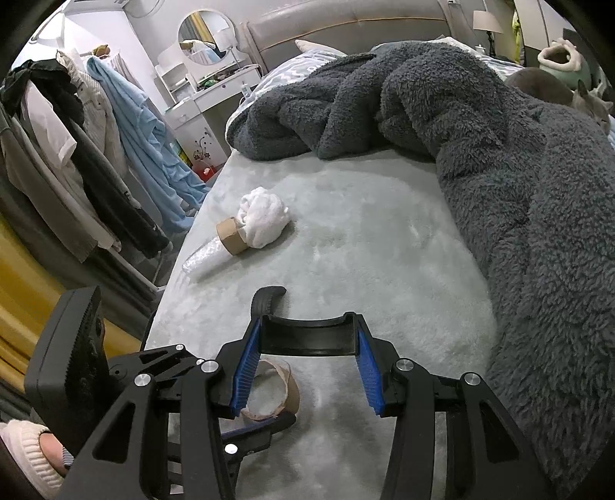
the depth at the point at (177,97)? No need to be exact.
=> Close to 1354 millimeters.
What's the depth to the point at (411,77)? No need to be exact.
=> Looks like 164 millimeters.
From the viewpoint of this shot, is the point at (208,246) under 350 millimeters away? Write 1 for yes and 0 for no.
=> 1
Let me know how far beyond the point at (459,302) the point at (339,76) sits along the viewing direction. No need to be exact.
=> Around 203 millimeters deeper.
The point at (254,350) nearer to the lens than the point at (417,376)? Write 1 for yes and 0 for no.
=> 0
How long would a straight line from the point at (339,76) to the point at (417,376) be? No need to be exact.
=> It comes to 490 millimeters.
